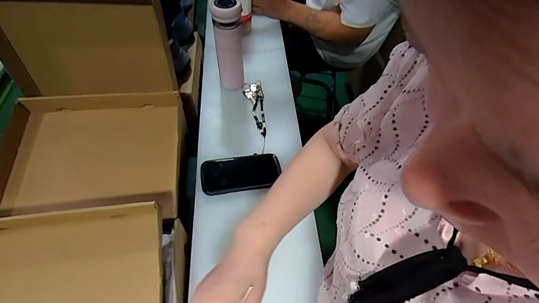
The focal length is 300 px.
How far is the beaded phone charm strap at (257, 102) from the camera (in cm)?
75.4
